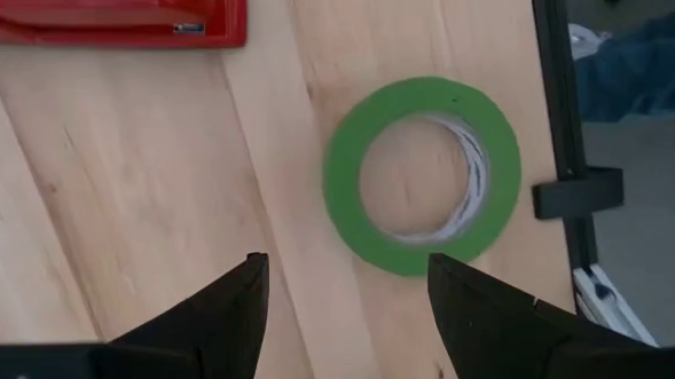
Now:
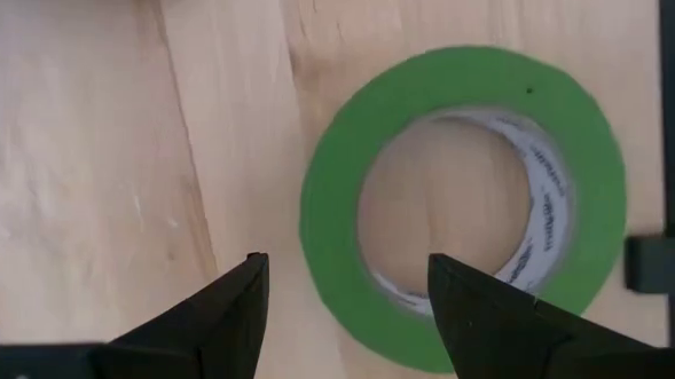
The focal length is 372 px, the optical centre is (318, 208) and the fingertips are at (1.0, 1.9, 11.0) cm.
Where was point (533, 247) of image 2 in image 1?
[471, 196]
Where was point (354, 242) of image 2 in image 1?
[359, 201]
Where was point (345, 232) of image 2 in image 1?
[353, 196]
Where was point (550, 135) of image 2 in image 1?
[472, 128]
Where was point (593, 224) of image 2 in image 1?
[501, 178]
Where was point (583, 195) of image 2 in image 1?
[494, 163]
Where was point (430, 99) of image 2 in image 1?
[397, 112]
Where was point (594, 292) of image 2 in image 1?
[506, 219]
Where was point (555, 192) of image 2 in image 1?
[479, 161]
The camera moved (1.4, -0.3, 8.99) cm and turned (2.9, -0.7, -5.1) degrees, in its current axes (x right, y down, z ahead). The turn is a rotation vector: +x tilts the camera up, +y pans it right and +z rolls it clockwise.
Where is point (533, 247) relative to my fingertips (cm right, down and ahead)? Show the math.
Same point in image 1: (471, 196)
Lens distortion: small
Without the rotation = (471, 196) rotated by (-2.9, 0.7, 5.1) degrees = (476, 229)
Parallax in x = 476 - 533 = -57 px
Pixels from centre = 476 - 318 = 158 px
Depth = (focal length * move right - pixels from centre * move ahead) / parallax = (372 * 1.4 - 158 * 8.99) / (-57) = (520.8 - 1420.42) / (-57) = -899.62 / (-57) = 15.8 cm
Right of the camera = (x - centre x) * depth / focal length = (533 - 318) * 15.8 / 372 = 9.1 cm
Down from the camera = (y - centre y) * depth / focal length = (247 - 208) * 15.8 / 372 = 1.7 cm
From the fingertips = (right, down, depth) - fingertips = (9.1, 1.7, 15.8) - (1.0, 1.9, 11.0) = (8.1, -0.2, 4.8) cm
Would closing now pinch that exact spot? no
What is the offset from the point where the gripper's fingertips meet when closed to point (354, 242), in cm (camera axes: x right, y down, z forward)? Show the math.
Same point in image 1: (359, 201)
Lens distortion: small
Without the rotation = (359, 201) rotated by (-2.9, 0.7, 5.1) degrees = (363, 224)
Parallax in y = 224 - 242 = -18 px
Pixels from centre = 224 - 208 = 16 px
Depth = (focal length * move down - pixels from centre * move ahead) / parallax = (372 * (-0.3) - 16 * 8.99) / (-18) = (-111.6 - 143.84) / (-18) = -255.44 / (-18) = 14.2 cm
Right of the camera = (x - centre x) * depth / focal length = (354 - 318) * 14.2 / 372 = 1.4 cm
Down from the camera = (y - centre y) * depth / focal length = (242 - 208) * 14.2 / 372 = 1.3 cm
From the fingertips = (right, down, depth) - fingertips = (1.4, 1.3, 14.2) - (1.0, 1.9, 11.0) = (0.4, -0.6, 3.2) cm
Would closing now pinch that exact spot? no
